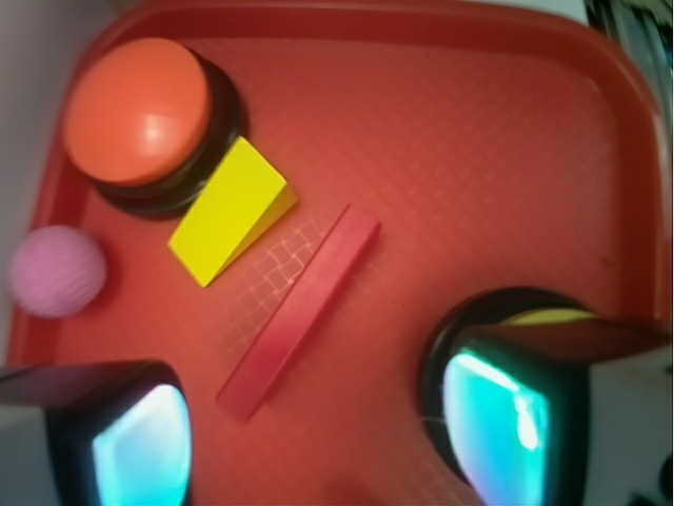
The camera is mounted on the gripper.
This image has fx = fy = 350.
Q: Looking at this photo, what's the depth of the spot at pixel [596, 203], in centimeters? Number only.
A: 15.6
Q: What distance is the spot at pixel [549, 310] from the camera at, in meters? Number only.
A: 0.125
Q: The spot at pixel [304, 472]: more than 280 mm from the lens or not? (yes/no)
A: no
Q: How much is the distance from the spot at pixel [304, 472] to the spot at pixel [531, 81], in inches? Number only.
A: 8.6
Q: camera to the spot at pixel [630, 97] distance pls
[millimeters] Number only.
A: 152
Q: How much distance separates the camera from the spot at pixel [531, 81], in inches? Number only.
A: 6.6
